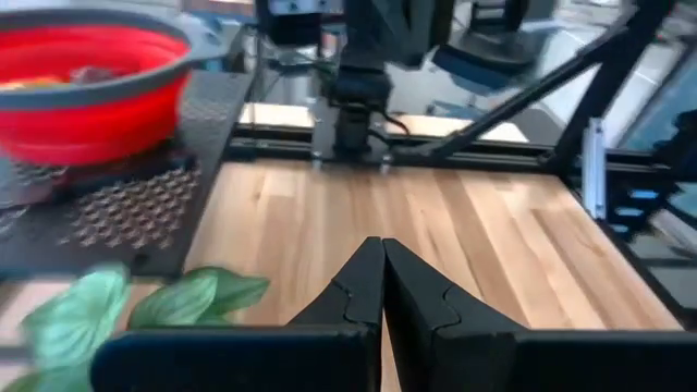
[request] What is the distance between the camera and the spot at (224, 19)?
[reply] Roughly 133 cm.
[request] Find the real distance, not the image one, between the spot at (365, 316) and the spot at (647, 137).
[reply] The distance is about 264 cm.
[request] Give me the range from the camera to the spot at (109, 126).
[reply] Depth: 25 cm.
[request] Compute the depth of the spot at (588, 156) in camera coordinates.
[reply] I'd estimate 55 cm.
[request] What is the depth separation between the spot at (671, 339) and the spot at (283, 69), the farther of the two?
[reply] Approximately 237 cm.
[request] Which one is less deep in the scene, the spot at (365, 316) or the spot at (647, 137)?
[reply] The spot at (365, 316), it seems.
